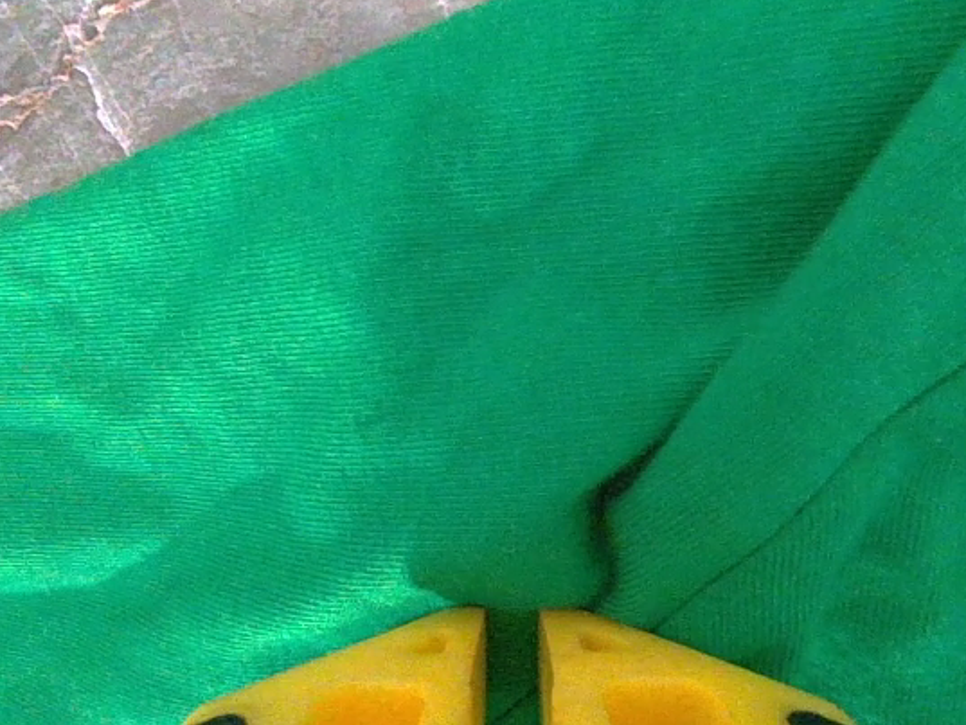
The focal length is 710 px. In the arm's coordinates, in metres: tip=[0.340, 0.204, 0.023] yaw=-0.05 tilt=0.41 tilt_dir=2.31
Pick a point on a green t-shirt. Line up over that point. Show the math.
Green t-shirt: at (378, 308)
Where the gripper would land: (513, 638)
Offset right in the image ≈ -0.016 m
Offset up in the image ≈ 0.043 m
Image right, in the arm's axes = (cos(yaw), sin(yaw)) = (cos(-0.05), sin(-0.05)) = (0.999, -0.050)
Image up, in the arm's axes = (-sin(yaw), cos(yaw)) = (0.050, 0.999)
Move = offset right · image right + offset up · image up = -0.016 · (0.999, -0.050) + 0.043 · (0.050, 0.999) = (-0.014, 0.044) m
Target = tip + move = (0.340, 0.204) + (-0.014, 0.044) = (0.326, 0.248) m
Length of the move = √((-0.014)² + 0.044²) = 0.046 m
Lined up already (within 0.02 m)? 0.046 ≥ 0.02, so no
